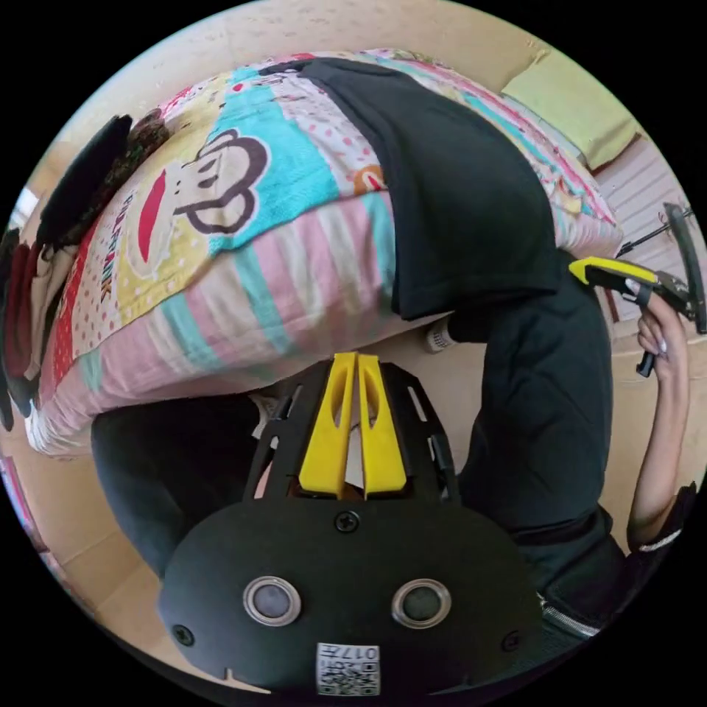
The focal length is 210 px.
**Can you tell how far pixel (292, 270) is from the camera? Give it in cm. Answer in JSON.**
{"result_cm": 16.0}

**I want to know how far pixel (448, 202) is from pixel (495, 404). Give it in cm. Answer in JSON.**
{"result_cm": 30.3}

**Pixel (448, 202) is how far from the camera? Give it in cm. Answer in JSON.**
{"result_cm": 16.2}

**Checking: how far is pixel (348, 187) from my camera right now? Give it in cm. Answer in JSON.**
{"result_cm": 14.0}

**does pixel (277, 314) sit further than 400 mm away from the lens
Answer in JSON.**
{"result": false}

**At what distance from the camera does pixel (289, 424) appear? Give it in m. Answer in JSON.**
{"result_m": 0.079}

